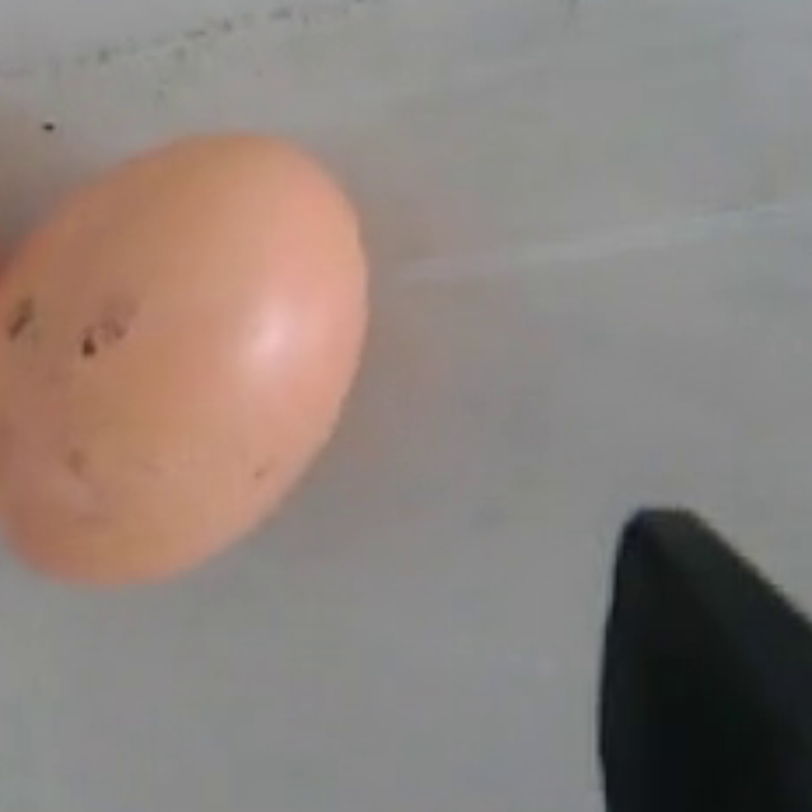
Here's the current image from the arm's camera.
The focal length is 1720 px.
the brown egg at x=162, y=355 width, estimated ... 0.05 m
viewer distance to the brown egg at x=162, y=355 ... 0.18 m
